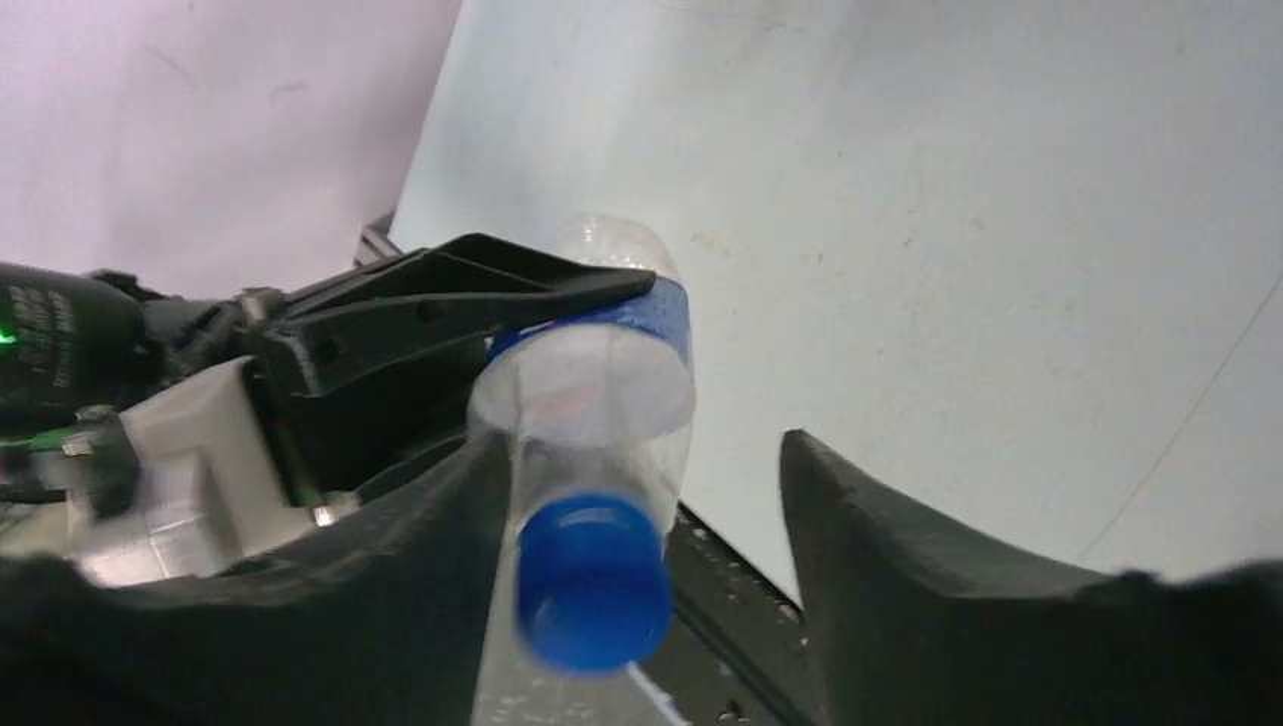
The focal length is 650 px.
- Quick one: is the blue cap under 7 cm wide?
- Yes
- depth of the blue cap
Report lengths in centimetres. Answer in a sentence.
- As far as I can tell, the blue cap is 11.7 cm from the camera.
